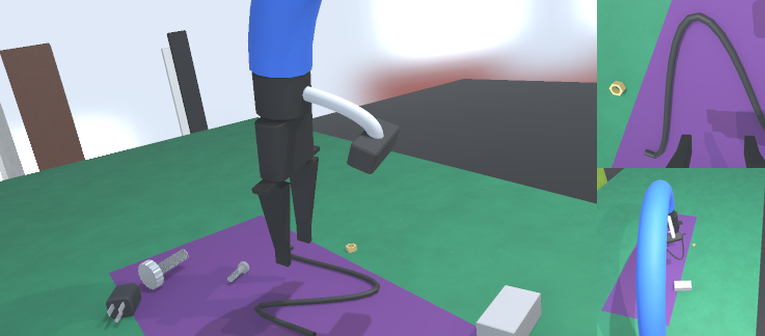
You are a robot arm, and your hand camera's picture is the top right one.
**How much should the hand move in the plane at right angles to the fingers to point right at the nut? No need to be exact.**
In the plane normal to the approach direction, the tool must move to align with the nut by 105 mm to the left and 21 mm up.

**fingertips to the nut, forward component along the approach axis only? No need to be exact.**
The remaining forward travel before the fingers are even with the nut is 59 mm.

